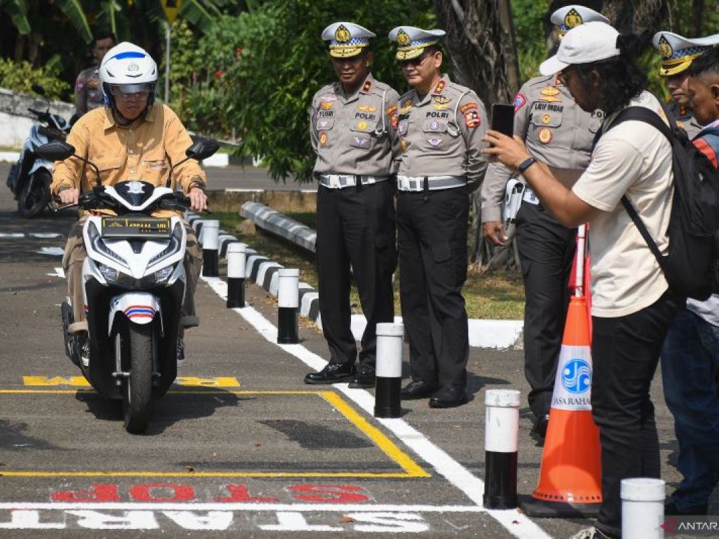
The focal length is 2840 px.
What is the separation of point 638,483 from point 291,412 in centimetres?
645

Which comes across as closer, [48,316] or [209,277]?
[48,316]

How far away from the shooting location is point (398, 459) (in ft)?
44.4

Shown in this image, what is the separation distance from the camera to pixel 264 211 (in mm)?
33761

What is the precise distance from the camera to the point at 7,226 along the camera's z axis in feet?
114

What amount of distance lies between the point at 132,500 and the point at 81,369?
146 inches

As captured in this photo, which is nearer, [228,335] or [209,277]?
[228,335]

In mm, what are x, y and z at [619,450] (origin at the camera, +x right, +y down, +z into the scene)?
(969, 674, 10578)

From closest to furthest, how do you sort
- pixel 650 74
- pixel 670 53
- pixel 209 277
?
1. pixel 670 53
2. pixel 209 277
3. pixel 650 74

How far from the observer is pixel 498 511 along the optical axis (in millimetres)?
11749

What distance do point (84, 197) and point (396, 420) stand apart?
6.95 ft

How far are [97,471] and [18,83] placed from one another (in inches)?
1945

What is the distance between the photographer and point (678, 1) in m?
36.2

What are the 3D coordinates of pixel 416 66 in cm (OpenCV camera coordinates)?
(33, -117, 1634)

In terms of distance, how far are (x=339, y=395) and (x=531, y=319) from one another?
7.65ft

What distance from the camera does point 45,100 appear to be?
59150mm

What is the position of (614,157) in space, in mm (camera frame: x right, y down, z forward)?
(910, -397, 10116)

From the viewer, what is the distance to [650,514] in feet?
30.4

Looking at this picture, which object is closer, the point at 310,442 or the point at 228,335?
the point at 310,442

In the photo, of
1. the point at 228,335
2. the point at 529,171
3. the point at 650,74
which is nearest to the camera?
the point at 529,171

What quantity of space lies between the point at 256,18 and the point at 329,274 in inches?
1514

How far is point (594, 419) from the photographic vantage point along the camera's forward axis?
10.7 m

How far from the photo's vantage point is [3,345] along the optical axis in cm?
1970
